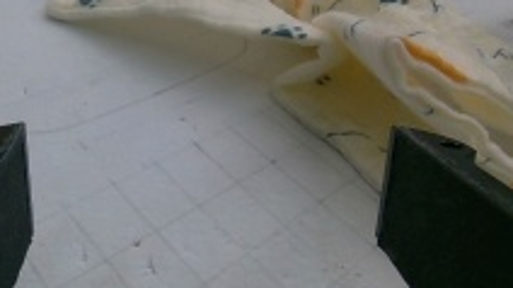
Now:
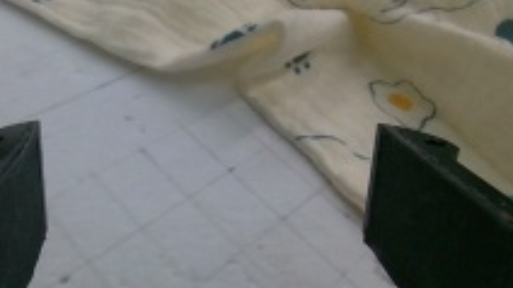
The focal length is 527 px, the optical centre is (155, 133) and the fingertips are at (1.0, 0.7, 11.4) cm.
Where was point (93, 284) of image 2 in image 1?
[161, 248]
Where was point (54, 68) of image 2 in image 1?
[116, 78]
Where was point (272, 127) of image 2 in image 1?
[305, 127]
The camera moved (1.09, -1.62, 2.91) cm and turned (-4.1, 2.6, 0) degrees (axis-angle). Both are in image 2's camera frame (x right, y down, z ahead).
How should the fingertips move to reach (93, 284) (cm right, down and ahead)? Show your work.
Same point in image 1: (161, 248)
Lens distortion: small
Without the rotation = (161, 248) rotated by (4.1, -2.6, 0) degrees = (137, 209)
Disparity in y = 209 - 284 = -75 px
Pixels from centre = 209 - 133 = 76 px
Depth = (focal length · move down - pixels from centre · move ahead) / disparity = (527 · (-1.62) - 76 · 2.91) / (-75) = (-853.74 - 221.16) / (-75) = -1074.9 / (-75) = 14.3 cm
Right of the camera = (x - centre x) · depth / focal length = (93 - 155) · 14.3 / 527 = -1.7 cm
Down from the camera = (y - centre y) · depth / focal length = (284 - 133) · 14.3 / 527 = 4.1 cm
Offset = (right, down, depth) - fingertips = (-1.7, 4.1, 14.3) - (1.0, 0.7, 11.4) = (-2.7, 3.4, 2.9) cm
Is that point where the fingertips would close? no
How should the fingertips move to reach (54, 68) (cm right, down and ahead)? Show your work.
Same point in image 1: (116, 78)
Lens distortion: small
Without the rotation = (116, 78) rotated by (4.1, -2.6, 0) degrees = (91, 39)
Disparity in x = 91 - 54 = 37 px
Pixels from centre = 91 - 155 = -64 px
Depth = (focal length · move right - pixels from centre · move ahead) / disparity = (527 · 1.09 - (-64) · 2.91) / 37 = (574.43 - (-186.24)) / 37 = 760.67 / 37 = 20.6 cm
Right of the camera = (x - centre x) · depth / focal length = (54 - 155) · 20.6 / 527 = -3.9 cm
Down from the camera = (y - centre y) · depth / focal length = (68 - 133) · 20.6 / 527 = -2.5 cm
Offset = (right, down, depth) - fingertips = (-3.9, -2.5, 20.6) - (1.0, 0.7, 11.4) = (-4.9, -3.2, 9.2) cm
Is that point where the fingertips would close? no
